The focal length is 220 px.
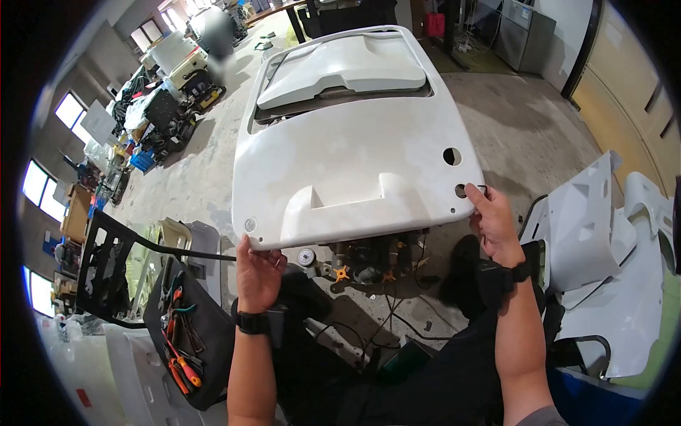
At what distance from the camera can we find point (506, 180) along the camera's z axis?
88.1 centimetres

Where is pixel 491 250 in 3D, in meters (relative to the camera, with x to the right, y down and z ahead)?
(0.205, 0.039, 0.285)

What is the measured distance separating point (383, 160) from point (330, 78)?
0.210m

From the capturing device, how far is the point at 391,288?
2.595 feet

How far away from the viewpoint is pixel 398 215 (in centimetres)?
28.6

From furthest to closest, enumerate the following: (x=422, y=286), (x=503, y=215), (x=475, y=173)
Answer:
(x=422, y=286) > (x=475, y=173) > (x=503, y=215)

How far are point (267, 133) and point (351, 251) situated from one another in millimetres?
515

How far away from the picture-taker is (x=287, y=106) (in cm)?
40.2

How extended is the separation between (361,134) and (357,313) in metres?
0.697

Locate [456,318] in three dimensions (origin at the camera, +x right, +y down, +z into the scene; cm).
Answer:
(39.1, 36.7, 73.5)

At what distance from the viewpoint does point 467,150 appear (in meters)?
0.295

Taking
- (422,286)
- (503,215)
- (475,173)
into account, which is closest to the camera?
(503,215)

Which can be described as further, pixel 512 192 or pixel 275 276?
pixel 512 192

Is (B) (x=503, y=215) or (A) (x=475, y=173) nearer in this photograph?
(B) (x=503, y=215)

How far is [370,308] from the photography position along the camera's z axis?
817 millimetres

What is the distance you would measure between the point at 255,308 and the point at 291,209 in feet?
0.543

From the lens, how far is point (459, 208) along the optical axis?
29.0cm

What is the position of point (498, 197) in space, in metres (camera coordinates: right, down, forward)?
(0.212, -0.041, 0.275)

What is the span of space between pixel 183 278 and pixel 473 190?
0.745 m

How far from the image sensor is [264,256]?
36.4cm

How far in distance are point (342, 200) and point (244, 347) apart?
11.09 inches

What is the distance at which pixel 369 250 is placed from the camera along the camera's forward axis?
2.303 ft
